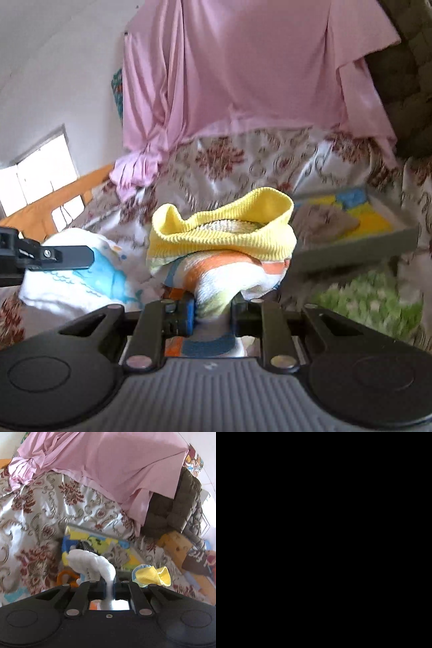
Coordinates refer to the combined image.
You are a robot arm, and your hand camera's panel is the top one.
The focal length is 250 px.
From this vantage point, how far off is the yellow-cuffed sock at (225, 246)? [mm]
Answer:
115 millimetres
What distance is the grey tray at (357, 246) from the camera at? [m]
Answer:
0.267 metres
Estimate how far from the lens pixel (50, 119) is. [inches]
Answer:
54.5 inches
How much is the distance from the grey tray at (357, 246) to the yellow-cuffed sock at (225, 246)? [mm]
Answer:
230 millimetres
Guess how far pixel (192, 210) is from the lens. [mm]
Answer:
609 millimetres
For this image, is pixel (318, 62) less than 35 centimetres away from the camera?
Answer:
No
